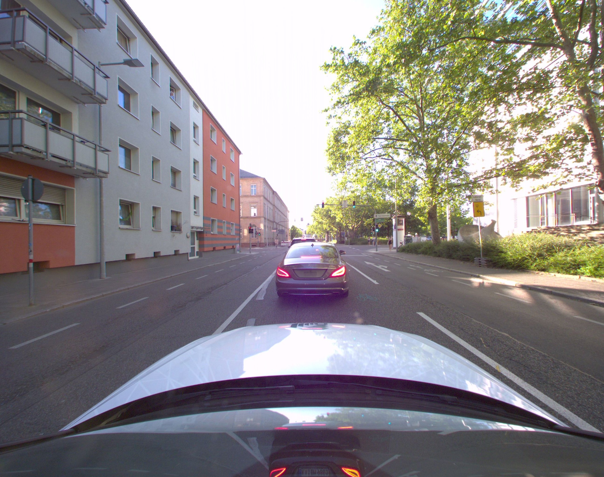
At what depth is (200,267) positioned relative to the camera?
13.0 m

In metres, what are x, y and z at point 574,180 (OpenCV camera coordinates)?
(10.12, -2.09, 8.51)

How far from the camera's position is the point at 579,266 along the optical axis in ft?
24.2

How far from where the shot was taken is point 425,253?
17286 mm

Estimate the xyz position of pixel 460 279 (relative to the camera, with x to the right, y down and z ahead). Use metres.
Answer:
(5.68, 1.55, 8.34)

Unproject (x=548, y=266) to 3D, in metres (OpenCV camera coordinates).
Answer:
(8.86, 1.04, 8.26)

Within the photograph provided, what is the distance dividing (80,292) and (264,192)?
1580 inches

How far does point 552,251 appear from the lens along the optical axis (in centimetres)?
852

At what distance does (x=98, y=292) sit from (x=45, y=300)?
1.11 meters

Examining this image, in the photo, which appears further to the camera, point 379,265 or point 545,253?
point 379,265

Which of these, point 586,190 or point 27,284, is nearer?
point 27,284

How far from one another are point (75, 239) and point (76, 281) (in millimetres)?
1566

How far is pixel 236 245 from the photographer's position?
2612cm

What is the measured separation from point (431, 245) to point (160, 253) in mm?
18024

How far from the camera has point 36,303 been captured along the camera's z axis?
5.68m

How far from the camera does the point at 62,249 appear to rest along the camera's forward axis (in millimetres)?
7788

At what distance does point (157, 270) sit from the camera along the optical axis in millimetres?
11394

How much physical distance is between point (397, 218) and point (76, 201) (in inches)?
1098

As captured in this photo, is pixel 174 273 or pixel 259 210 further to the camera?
pixel 259 210

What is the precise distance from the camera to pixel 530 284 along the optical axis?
23.0 ft

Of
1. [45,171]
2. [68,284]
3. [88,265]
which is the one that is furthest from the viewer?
[88,265]

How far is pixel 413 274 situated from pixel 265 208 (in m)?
40.5

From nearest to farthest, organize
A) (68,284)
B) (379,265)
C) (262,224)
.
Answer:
1. (68,284)
2. (379,265)
3. (262,224)
